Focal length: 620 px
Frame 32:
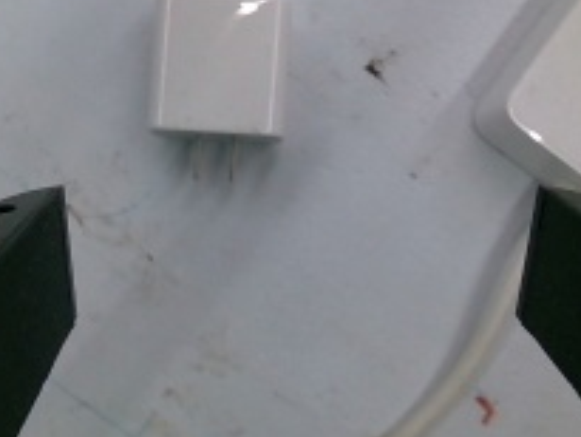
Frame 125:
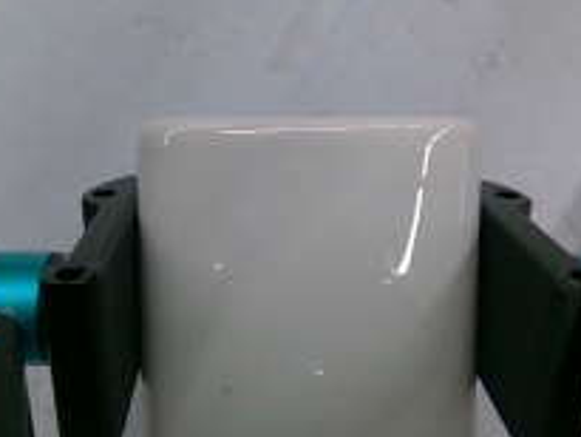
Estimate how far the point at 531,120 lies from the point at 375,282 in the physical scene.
0.102m
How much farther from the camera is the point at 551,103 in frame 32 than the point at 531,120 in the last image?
0.055m
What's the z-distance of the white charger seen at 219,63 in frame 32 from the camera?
0.210m
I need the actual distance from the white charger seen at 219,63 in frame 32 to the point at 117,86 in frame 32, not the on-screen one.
0.046m
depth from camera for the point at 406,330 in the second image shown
0.074m
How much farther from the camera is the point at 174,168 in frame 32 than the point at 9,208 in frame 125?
0.085m
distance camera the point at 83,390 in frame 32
0.229m
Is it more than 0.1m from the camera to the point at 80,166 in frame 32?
yep
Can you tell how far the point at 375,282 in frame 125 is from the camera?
0.074m
